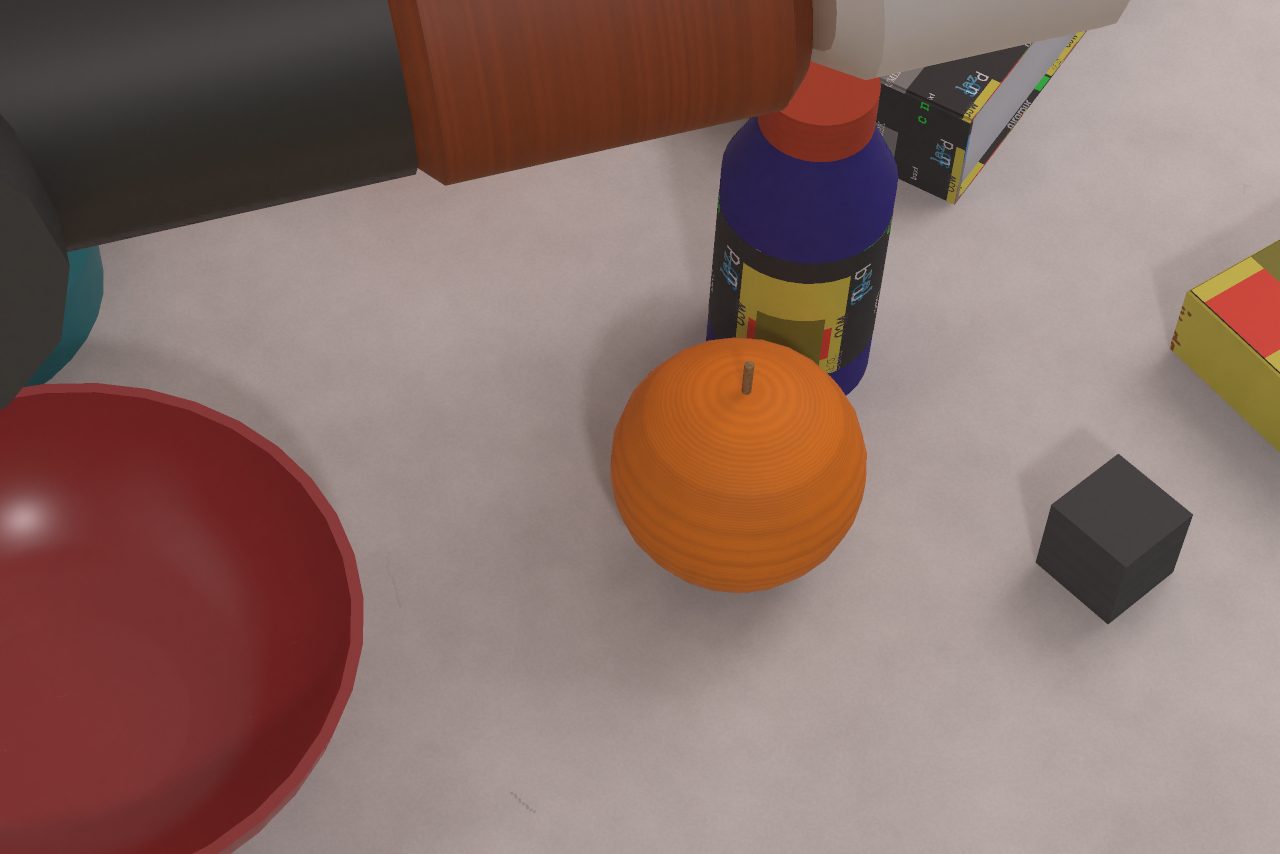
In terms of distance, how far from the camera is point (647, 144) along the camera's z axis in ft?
2.551

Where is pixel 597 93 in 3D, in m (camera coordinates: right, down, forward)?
(-0.005, -0.039, 0.299)

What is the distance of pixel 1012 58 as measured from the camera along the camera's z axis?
756mm

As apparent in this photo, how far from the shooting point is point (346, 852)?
62.7 cm

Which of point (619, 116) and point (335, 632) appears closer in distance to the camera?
point (619, 116)

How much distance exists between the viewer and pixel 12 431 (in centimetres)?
65.8

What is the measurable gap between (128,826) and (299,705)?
1.96 inches

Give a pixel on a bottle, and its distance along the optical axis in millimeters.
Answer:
(806, 225), 658 millimeters

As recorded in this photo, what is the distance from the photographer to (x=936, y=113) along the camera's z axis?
0.745 metres

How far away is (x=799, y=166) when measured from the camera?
2.138 feet

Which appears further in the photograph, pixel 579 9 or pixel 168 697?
pixel 168 697

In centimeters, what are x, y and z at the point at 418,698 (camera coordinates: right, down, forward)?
(-5.6, 6.9, 65.4)

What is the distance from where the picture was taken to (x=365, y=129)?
297 mm

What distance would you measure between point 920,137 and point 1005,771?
0.202 m

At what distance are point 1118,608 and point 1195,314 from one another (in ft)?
0.309

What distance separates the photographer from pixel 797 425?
0.639 metres

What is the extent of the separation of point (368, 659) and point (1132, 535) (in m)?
0.198

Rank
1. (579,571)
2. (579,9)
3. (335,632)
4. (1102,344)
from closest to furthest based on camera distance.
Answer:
(579,9)
(335,632)
(579,571)
(1102,344)
